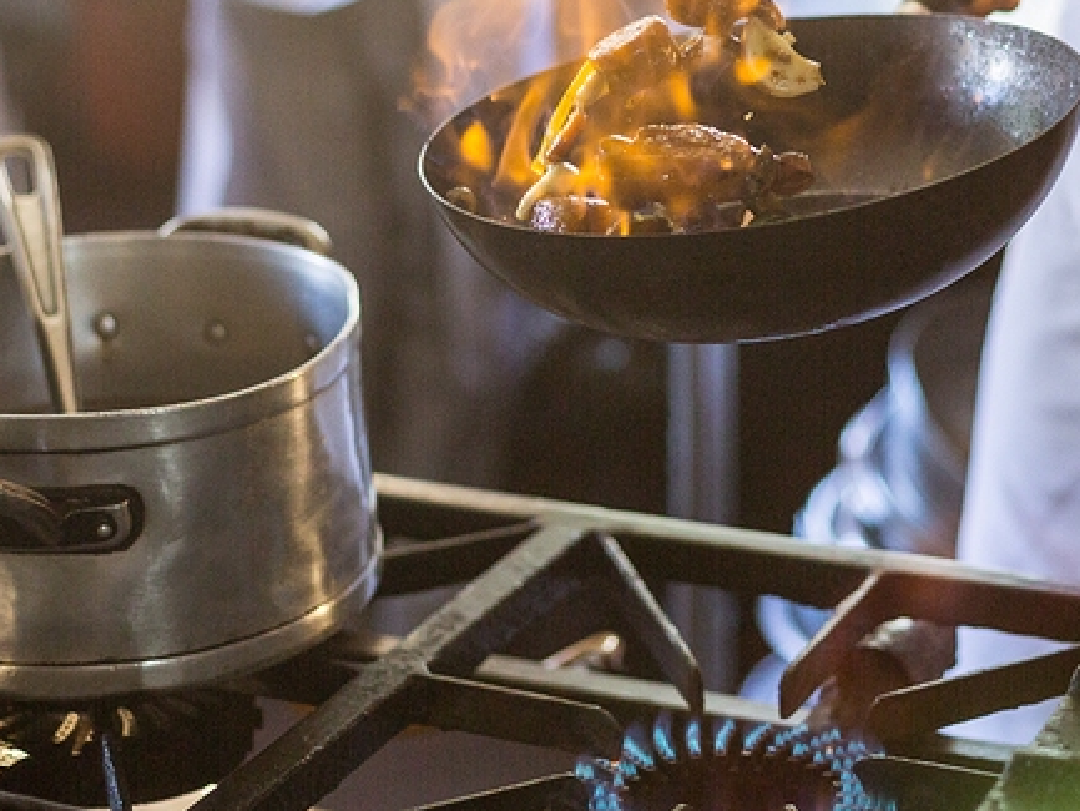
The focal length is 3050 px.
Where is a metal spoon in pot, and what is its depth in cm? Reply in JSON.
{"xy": [36, 248], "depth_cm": 147.4}
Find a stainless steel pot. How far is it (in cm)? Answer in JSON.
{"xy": [110, 482], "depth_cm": 132.3}
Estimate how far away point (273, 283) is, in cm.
151.8
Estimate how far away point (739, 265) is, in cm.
132.0
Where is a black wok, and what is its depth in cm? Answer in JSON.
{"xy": [844, 240], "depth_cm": 132.4}
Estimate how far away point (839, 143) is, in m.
1.563
